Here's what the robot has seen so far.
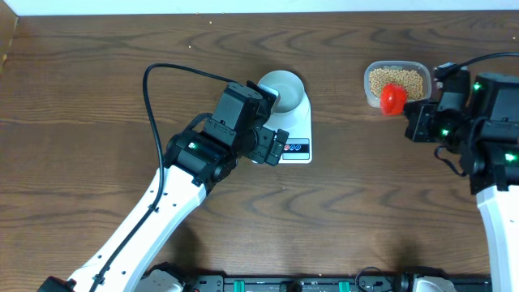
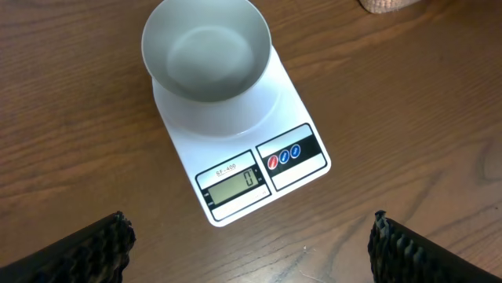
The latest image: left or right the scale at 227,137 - Left.
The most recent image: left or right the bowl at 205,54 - Left.
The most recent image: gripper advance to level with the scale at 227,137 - 173 millimeters.
